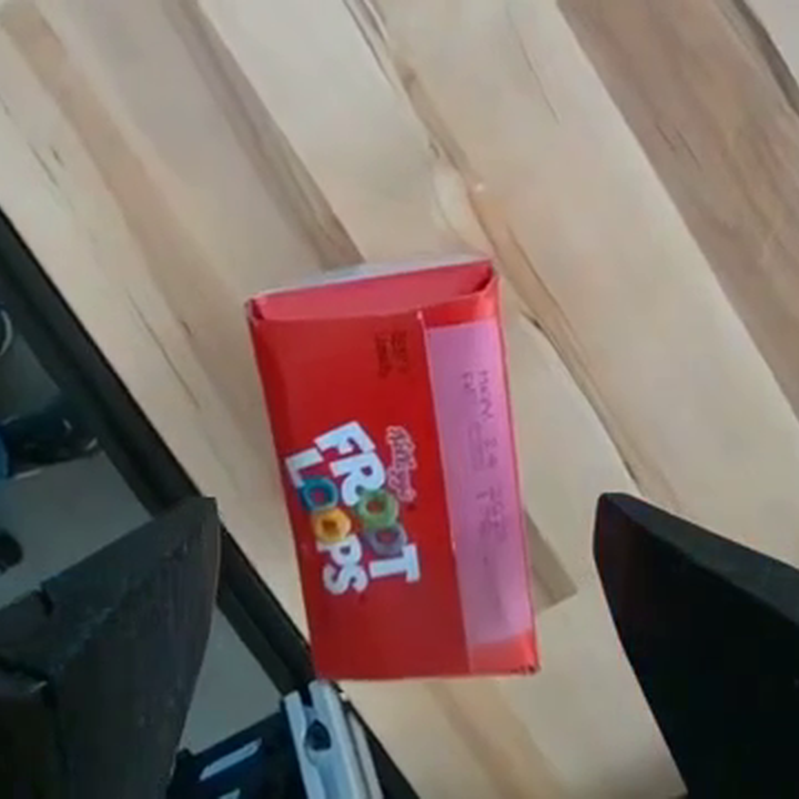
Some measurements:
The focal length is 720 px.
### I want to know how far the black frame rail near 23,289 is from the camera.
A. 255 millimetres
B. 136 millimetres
A

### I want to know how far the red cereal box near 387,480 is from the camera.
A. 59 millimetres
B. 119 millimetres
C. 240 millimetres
B

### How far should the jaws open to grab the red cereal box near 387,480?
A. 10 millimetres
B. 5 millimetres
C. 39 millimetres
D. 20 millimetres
C

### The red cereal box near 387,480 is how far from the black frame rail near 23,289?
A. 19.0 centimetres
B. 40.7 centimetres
A

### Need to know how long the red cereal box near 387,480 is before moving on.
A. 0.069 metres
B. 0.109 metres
A

